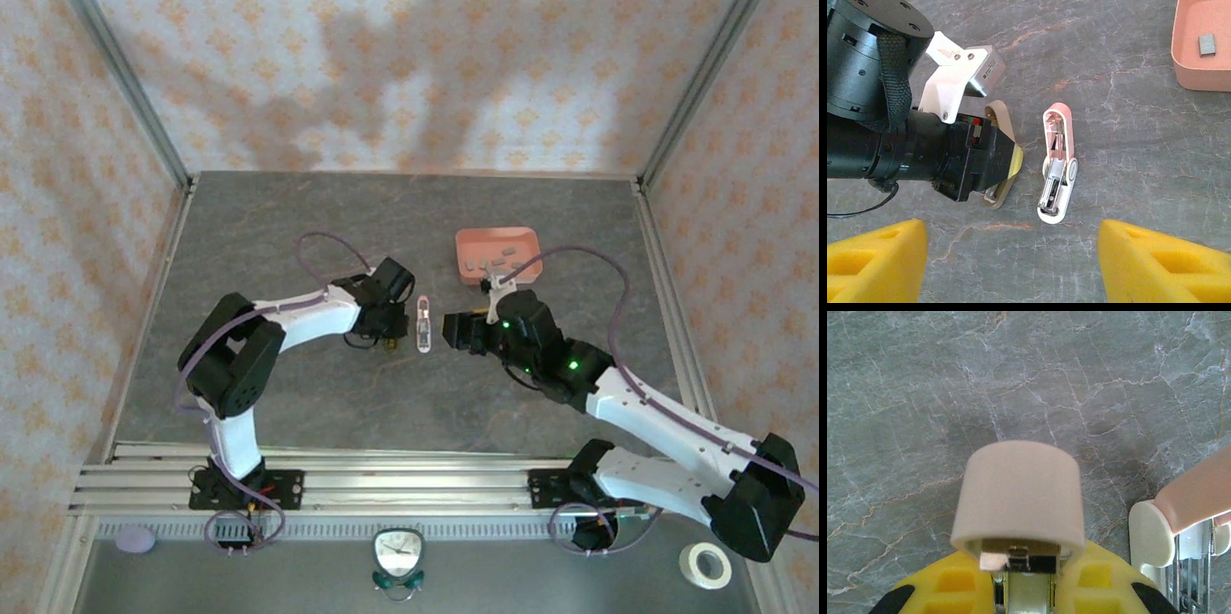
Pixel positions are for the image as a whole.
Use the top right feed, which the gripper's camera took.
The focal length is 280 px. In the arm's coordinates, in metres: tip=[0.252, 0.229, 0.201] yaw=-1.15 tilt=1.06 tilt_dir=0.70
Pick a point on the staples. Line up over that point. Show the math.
Staples: pixel (1211, 44)
Spot straight below the gripper: (1109, 270)
Gap right in the image ≈ 0.134 m
Gap up in the image ≈ 0.195 m
Image right, in the arm's axes = (cos(yaw), sin(yaw)) = (cos(-1.15), sin(-1.15)) = (0.408, -0.913)
Image up, in the arm's axes = (-sin(yaw), cos(yaw)) = (0.913, 0.408)
Move = gap right × image right + gap up × image up = 0.134 × (0.408, -0.913) + 0.195 × (0.913, 0.408) = (0.233, -0.043) m
Target = tip + move = (0.252, 0.229) + (0.233, -0.043) = (0.485, 0.186) m
Length of the move = √(0.233² + (-0.043)²) = 0.237 m
Lined up already (within 0.02 m)? 0.237 ≥ 0.02, so no
